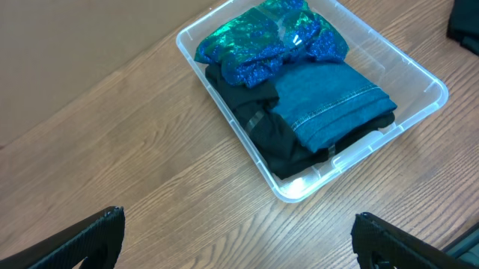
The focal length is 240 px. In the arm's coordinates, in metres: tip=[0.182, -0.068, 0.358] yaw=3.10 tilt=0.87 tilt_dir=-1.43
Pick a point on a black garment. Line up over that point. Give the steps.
Black garment: pixel (288, 157)
Spot straight below the gripper: (282, 233)
Error right in the image ≈ 0.019 m
Error up in the image ≈ 0.113 m
Image right, in the arm's axes = (cos(yaw), sin(yaw)) = (cos(3.10), sin(3.10)) = (-0.999, 0.042)
Image up, in the arm's axes = (-sin(yaw), cos(yaw)) = (-0.042, -0.999)
Move = error right * image right + error up * image up = 0.019 * (-0.999, 0.042) + 0.113 * (-0.042, -0.999) = (-0.024, -0.112) m
Goal = tip + move = (0.182, -0.068) + (-0.024, -0.112) = (0.158, -0.180) m
Length of the move = sqrt((-0.024)^2 + (-0.112)^2) = 0.115 m
Lined up before the move (within 0.02 m)? 0.115 >= 0.02, so no
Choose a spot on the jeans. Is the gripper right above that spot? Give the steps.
Jeans: pixel (331, 100)
Spot straight below the gripper: (282, 233)
Error right in the image ≈ 0.095 m
Error up in the image ≈ 0.198 m
Image right, in the arm's axes = (cos(yaw), sin(yaw)) = (cos(3.10), sin(3.10)) = (-0.999, 0.042)
Image up, in the arm's axes = (-sin(yaw), cos(yaw)) = (-0.042, -0.999)
Move = error right * image right + error up * image up = 0.095 * (-0.999, 0.042) + 0.198 * (-0.042, -0.999) = (-0.103, -0.194) m
Goal = tip + move = (0.182, -0.068) + (-0.103, -0.194) = (0.079, -0.262) m
Length of the move = sqrt((-0.103)^2 + (-0.194)^2) = 0.220 m
Lined up (within 0.02 m)? 0.220 >= 0.02, so no
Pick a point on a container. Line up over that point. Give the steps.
Container: pixel (416, 90)
Spot straight below the gripper: (282, 233)
Error right in the image ≈ 0.217 m
Error up in the image ≈ 0.198 m
Image right, in the arm's axes = (cos(yaw), sin(yaw)) = (cos(3.10), sin(3.10)) = (-0.999, 0.042)
Image up, in the arm's axes = (-sin(yaw), cos(yaw)) = (-0.042, -0.999)
Move = error right * image right + error up * image up = 0.217 * (-0.999, 0.042) + 0.198 * (-0.042, -0.999) = (-0.225, -0.189) m
Goal = tip + move = (0.182, -0.068) + (-0.225, -0.189) = (-0.043, -0.257) m
Length of the move = sqrt((-0.225)^2 + (-0.189)^2) = 0.294 m
Lined up before the move (within 0.02 m)? 0.294 >= 0.02, so no
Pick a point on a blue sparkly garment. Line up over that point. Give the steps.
Blue sparkly garment: pixel (280, 33)
Spot straight below the gripper: (282, 233)
Error right in the image ≈ 0.021 m
Error up in the image ≈ 0.307 m
Image right, in the arm's axes = (cos(yaw), sin(yaw)) = (cos(3.10), sin(3.10)) = (-0.999, 0.042)
Image up, in the arm's axes = (-sin(yaw), cos(yaw)) = (-0.042, -0.999)
Move = error right * image right + error up * image up = 0.021 * (-0.999, 0.042) + 0.307 * (-0.042, -0.999) = (-0.034, -0.306) m
Goal = tip + move = (0.182, -0.068) + (-0.034, -0.306) = (0.148, -0.374) m
Length of the move = sqrt((-0.034)^2 + (-0.306)^2) = 0.308 m
Lined up before the move (within 0.02 m)? 0.308 >= 0.02, so no
